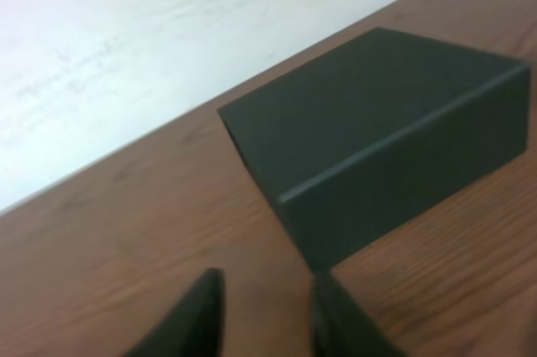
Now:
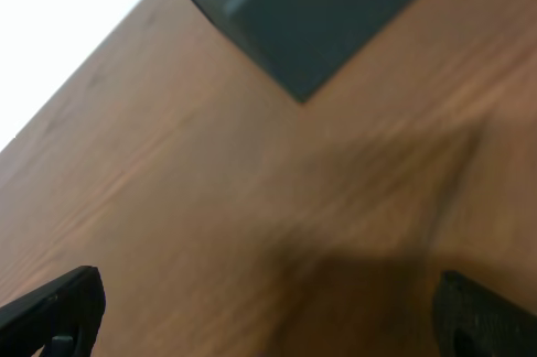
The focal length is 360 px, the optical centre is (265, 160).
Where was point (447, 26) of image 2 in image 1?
[443, 250]
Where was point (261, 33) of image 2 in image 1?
[299, 220]
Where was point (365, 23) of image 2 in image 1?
[379, 225]
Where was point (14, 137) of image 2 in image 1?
[23, 200]
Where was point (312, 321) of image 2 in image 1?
out of view
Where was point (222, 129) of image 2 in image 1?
[237, 273]
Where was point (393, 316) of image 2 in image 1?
out of view
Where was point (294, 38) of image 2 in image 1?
[323, 226]
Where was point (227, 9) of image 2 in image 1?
[282, 199]
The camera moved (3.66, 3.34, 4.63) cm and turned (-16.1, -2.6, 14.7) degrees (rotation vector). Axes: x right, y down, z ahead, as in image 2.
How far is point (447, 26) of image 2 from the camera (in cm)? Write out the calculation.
Match in image 1: (443, 250)
Lens distortion: small
Corrected for the turn = (443, 250) rotated by (16.1, 2.6, -14.7) degrees = (466, 99)
Shift in y = 99 - 26 = 73 px
Pixels from centre = 99 - 160 = -61 px
Depth = (focal length * move down - pixels from centre * move ahead) / shift = (360 * 3.34 - (-61) * 4.63) / 73 = (1202.4 - (-282.43)) / 73 = 1484.83 / 73 = 20.3 cm
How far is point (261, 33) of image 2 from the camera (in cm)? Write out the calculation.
Match in image 1: (299, 220)
Lens distortion: small
Corrected for the turn = (299, 220) rotated by (16.1, 2.6, -14.7) degrees = (317, 106)
Shift in y = 106 - 33 = 73 px
Pixels from centre = 106 - 160 = -54 px
Depth = (focal length * move down - pixels from centre * move ahead) / shift = (360 * 3.34 - (-54) * 4.63) / 73 = (1202.4 - (-250.02)) / 73 = 1452.42 / 73 = 19.9 cm
